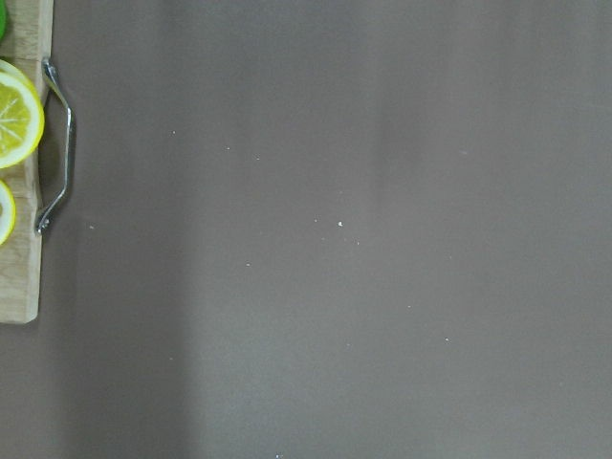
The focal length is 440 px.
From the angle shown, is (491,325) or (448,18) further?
(491,325)

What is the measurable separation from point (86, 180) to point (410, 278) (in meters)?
0.25

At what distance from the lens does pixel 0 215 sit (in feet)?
0.94

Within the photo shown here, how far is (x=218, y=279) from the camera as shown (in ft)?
1.06

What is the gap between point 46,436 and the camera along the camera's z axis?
1.050ft

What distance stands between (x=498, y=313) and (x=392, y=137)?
161 millimetres

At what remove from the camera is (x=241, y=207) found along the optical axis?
1.057 feet

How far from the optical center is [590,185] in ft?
1.14

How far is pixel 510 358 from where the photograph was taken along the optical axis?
0.35 metres

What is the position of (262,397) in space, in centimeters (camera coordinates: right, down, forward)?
(-3.4, 12.8, 33.4)

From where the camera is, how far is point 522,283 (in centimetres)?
34.7

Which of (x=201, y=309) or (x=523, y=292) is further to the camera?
(x=523, y=292)

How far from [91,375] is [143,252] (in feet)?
0.32

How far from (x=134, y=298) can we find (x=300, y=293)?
0.396 feet

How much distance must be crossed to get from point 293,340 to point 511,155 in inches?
8.60

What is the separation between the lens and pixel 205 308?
0.33 meters

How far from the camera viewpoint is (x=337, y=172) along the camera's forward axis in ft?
1.07

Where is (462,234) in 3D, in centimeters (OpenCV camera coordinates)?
(11.9, 0.5, 34.0)

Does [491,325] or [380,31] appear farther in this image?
[491,325]

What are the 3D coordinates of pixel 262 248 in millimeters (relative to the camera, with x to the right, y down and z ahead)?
(-33, 15, 326)

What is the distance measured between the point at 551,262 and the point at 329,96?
217mm
